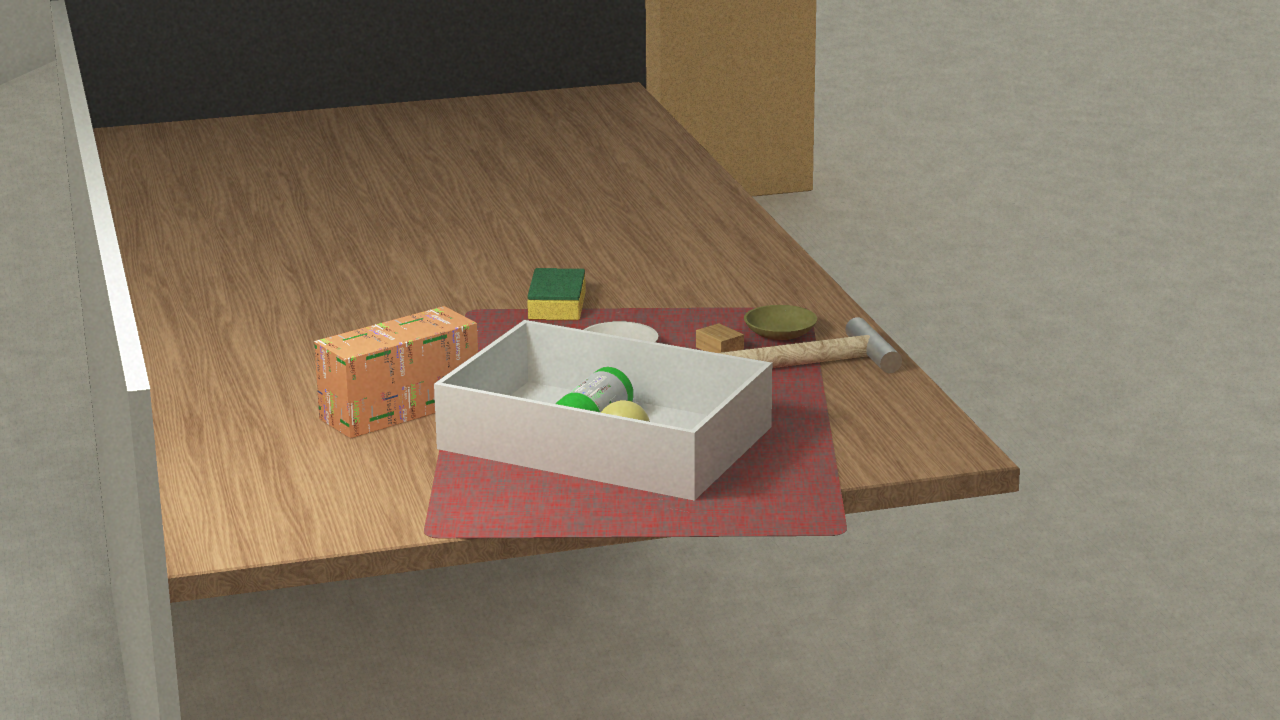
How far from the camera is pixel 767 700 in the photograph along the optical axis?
11.809 feet

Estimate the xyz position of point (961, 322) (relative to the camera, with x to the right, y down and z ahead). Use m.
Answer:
(0.656, -0.077, 4.982)

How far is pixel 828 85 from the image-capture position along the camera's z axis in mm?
6584

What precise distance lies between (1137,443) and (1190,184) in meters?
1.524

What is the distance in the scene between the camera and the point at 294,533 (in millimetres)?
2407

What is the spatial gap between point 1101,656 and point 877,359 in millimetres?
1134

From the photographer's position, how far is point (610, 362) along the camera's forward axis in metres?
2.687

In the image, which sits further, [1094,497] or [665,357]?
[1094,497]

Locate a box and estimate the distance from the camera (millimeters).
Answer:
(389, 369), 2617 millimeters

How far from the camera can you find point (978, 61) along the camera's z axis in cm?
679.0

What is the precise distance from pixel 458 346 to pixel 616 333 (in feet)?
0.853

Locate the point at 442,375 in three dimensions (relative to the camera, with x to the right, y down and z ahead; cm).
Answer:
(-21.6, 1.7, 266.4)

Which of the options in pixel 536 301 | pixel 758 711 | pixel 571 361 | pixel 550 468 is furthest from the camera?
pixel 758 711

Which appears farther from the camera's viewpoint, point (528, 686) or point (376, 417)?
point (528, 686)

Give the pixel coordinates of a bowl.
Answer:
(780, 321)

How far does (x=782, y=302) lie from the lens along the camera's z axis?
297.6cm

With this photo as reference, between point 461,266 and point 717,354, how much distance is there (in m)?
0.580

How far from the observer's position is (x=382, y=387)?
2.619 meters

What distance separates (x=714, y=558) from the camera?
4022 millimetres
